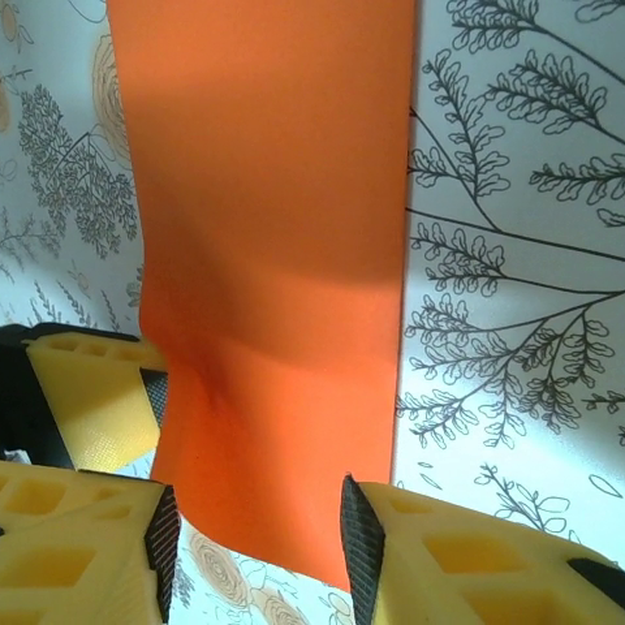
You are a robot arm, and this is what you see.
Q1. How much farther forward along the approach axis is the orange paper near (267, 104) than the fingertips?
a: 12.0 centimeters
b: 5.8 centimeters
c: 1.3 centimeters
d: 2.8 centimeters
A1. b

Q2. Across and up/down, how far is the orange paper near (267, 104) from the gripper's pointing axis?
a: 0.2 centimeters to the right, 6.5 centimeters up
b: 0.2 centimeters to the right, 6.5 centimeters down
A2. a

